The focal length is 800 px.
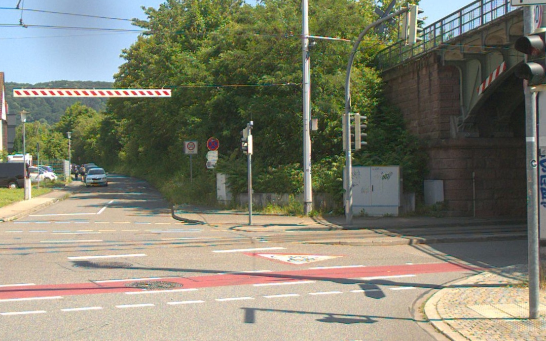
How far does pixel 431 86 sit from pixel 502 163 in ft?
12.2

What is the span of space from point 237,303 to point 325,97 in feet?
71.1

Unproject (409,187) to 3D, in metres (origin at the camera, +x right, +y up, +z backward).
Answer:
(4.99, -0.60, -29.52)

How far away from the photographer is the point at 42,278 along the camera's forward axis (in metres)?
11.9

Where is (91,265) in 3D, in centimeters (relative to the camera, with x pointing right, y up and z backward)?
(-317, -159, -1378)

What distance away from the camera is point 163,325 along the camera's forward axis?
8472 mm

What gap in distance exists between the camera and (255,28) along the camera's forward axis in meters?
30.8

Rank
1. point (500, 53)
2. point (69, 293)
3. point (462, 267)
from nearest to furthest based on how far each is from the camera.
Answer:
point (69, 293) < point (462, 267) < point (500, 53)

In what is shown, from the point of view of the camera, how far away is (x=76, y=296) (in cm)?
1031

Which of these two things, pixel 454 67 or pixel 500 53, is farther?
pixel 454 67

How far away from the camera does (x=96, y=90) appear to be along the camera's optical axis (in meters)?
27.2

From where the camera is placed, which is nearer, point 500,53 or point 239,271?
point 239,271

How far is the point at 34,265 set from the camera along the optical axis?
13703 millimetres

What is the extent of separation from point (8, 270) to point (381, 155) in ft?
69.6

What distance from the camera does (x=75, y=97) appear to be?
2713 centimetres

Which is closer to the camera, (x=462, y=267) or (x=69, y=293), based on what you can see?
(x=69, y=293)

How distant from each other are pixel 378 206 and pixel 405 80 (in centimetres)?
642

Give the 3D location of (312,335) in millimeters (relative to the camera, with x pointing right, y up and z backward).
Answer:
(400, -1610, -8165)

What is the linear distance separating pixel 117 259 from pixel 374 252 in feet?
17.2

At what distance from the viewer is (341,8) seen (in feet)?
101

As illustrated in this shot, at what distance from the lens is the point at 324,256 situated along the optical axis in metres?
15.5

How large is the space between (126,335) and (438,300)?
456 cm

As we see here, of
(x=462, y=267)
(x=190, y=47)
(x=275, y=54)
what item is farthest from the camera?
(x=190, y=47)
